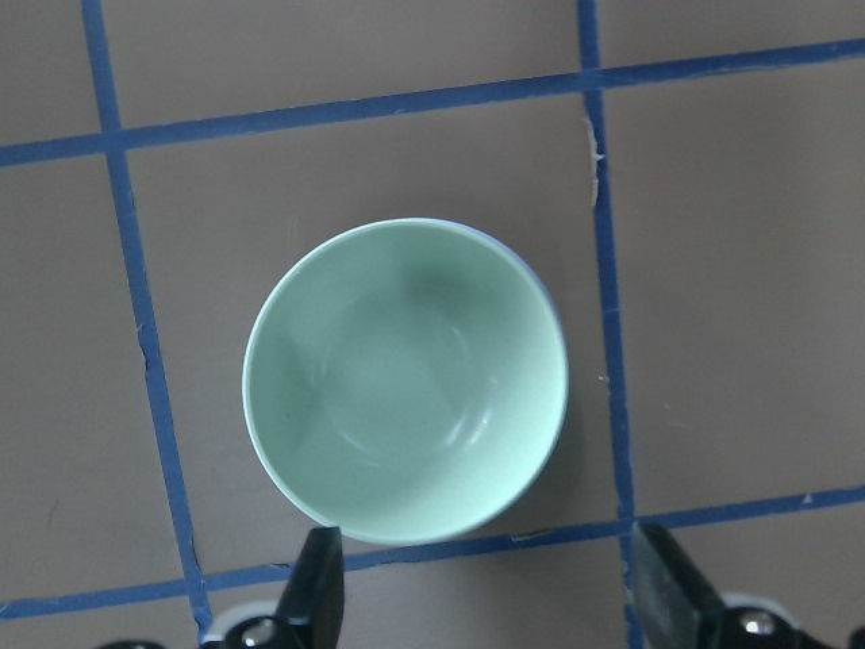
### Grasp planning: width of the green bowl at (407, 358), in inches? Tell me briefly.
The width across the green bowl at (407, 358) works out to 5.5 in.

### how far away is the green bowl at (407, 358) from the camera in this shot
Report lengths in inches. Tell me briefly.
In this image, the depth of the green bowl at (407, 358) is roughly 12.6 in.

